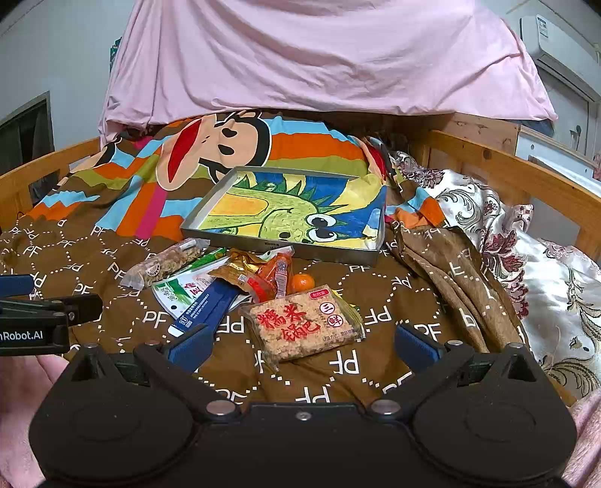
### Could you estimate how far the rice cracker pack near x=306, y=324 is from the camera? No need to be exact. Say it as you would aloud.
Twenty-eight centimetres.

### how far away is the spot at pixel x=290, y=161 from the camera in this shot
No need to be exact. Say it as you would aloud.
Sixty-seven centimetres.

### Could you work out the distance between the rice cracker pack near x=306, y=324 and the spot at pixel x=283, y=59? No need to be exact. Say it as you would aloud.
Eighty-one centimetres.

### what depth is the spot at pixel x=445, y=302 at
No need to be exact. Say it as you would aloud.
Thirty-one centimetres.

